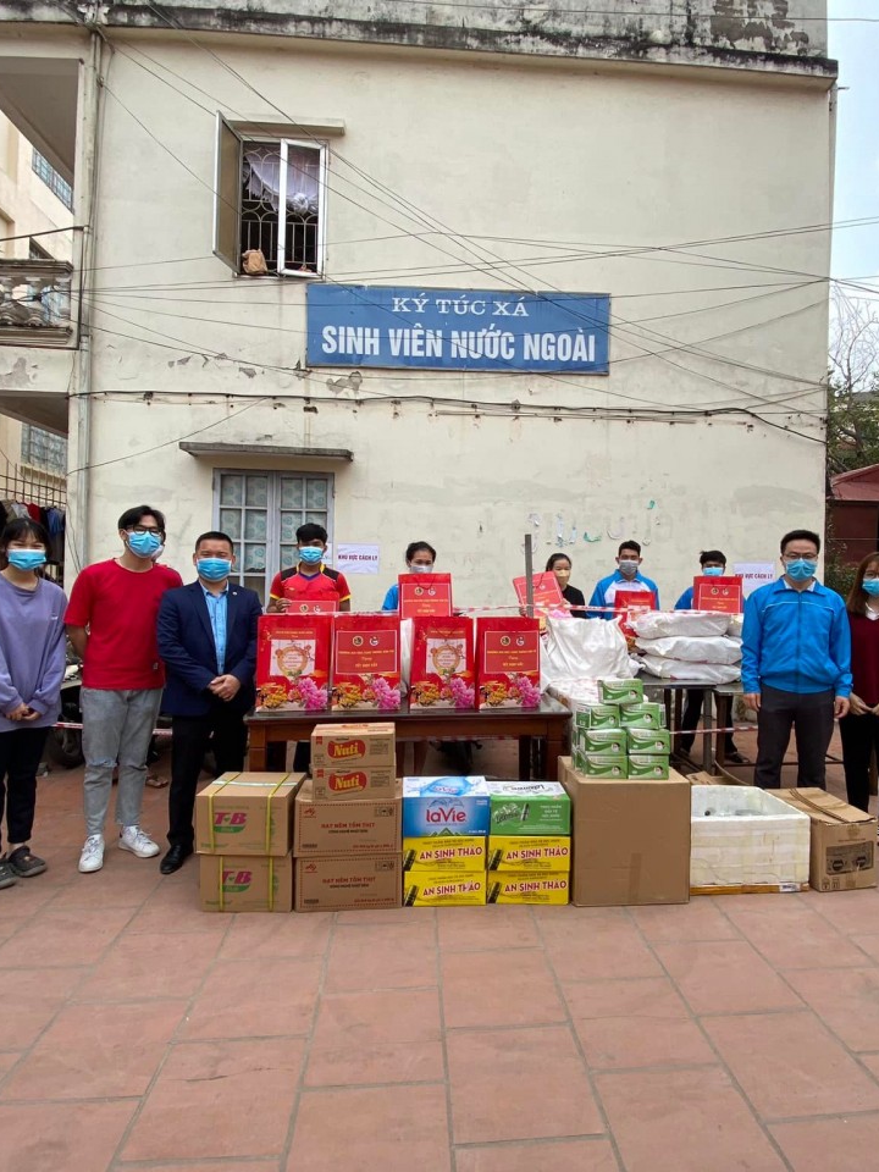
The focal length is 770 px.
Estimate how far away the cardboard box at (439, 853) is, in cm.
347.5
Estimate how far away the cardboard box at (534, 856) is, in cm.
347.9
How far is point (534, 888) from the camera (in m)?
3.484
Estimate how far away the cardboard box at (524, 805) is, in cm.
347.7
